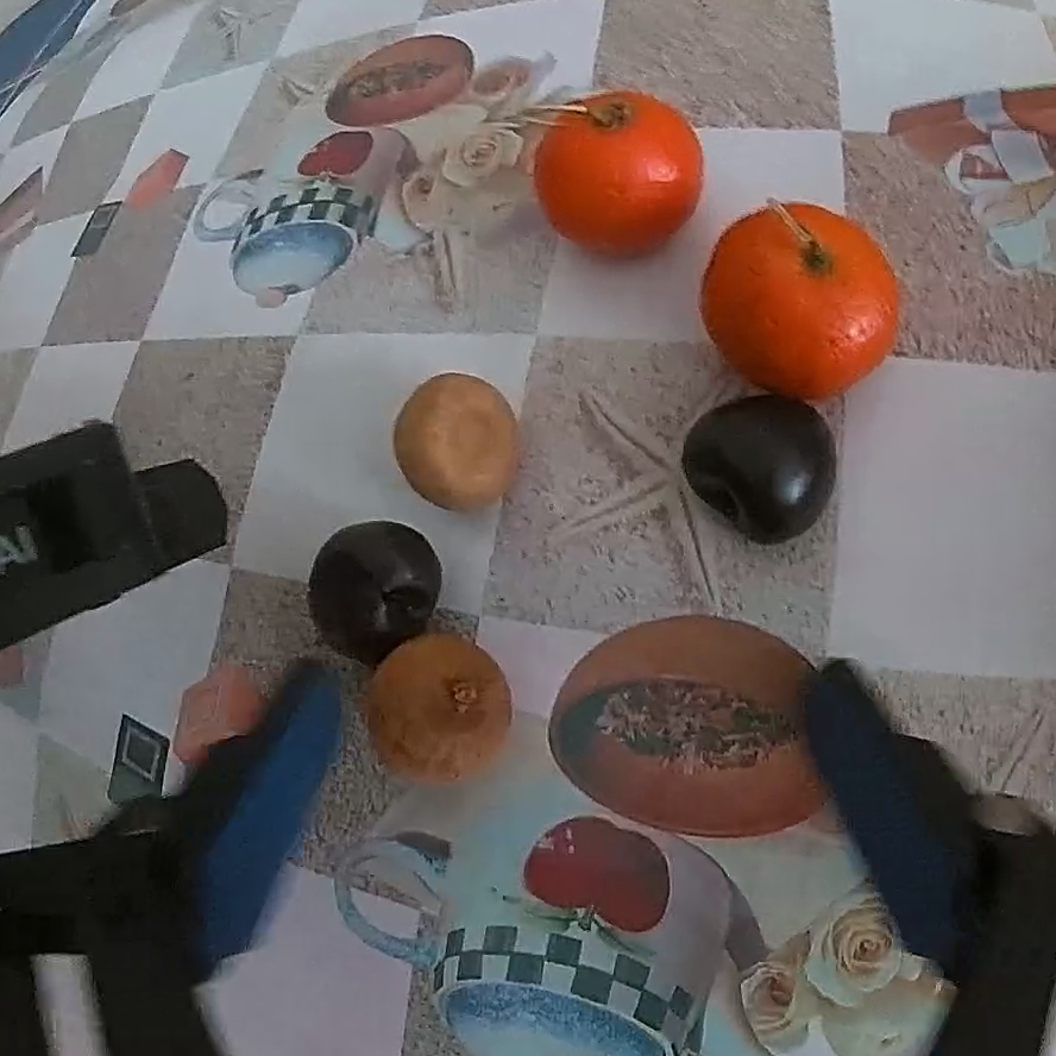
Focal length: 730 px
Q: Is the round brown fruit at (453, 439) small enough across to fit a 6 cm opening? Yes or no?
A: Yes.
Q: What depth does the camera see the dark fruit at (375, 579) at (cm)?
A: 12.7
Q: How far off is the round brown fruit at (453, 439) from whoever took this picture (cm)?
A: 13.1
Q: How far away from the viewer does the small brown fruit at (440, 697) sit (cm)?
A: 11.5
